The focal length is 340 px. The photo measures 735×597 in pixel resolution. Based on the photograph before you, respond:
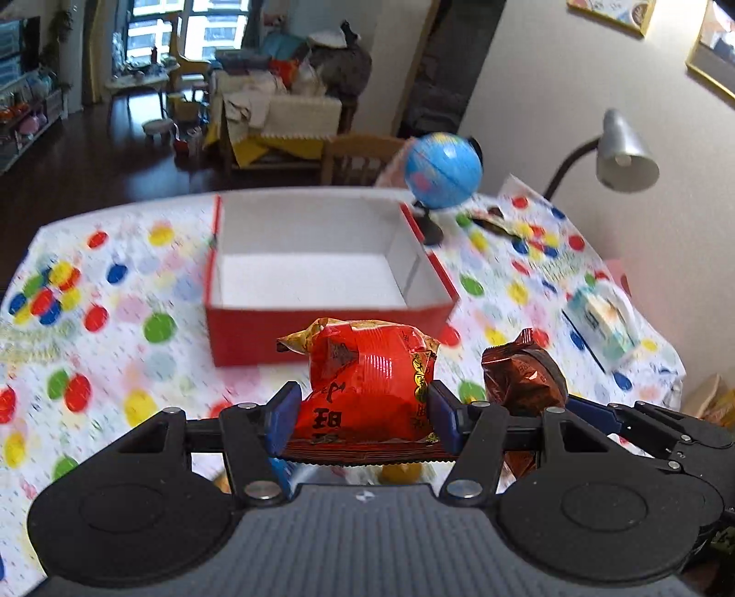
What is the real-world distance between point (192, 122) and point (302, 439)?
10.221 feet

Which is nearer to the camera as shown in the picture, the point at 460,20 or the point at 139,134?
the point at 139,134

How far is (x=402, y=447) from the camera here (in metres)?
0.142

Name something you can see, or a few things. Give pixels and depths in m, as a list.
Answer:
- balloon-print tablecloth (115, 330): 0.355 m
- puffy red snack packet (367, 381): 0.141 m
- brown packet (522, 376): 0.168 m
- open red box (321, 279): 0.508 m

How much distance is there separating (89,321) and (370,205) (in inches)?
17.26

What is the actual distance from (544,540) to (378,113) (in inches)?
95.37

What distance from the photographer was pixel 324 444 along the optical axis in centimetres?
14.0

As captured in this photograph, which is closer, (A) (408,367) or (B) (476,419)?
(B) (476,419)

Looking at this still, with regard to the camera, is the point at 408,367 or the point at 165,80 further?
the point at 165,80

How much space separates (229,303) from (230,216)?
0.405 feet

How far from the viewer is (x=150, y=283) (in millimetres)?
421

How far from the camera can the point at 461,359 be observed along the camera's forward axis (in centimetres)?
46.4

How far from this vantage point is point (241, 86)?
6.195 feet

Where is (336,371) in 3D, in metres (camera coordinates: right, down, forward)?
(-0.012, 0.029, 0.151)

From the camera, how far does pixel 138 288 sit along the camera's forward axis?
40.9 cm

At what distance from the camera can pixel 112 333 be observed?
1.152ft

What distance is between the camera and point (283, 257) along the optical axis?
1.706ft

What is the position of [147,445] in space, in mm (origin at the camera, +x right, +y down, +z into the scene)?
(-60, 39, 76)
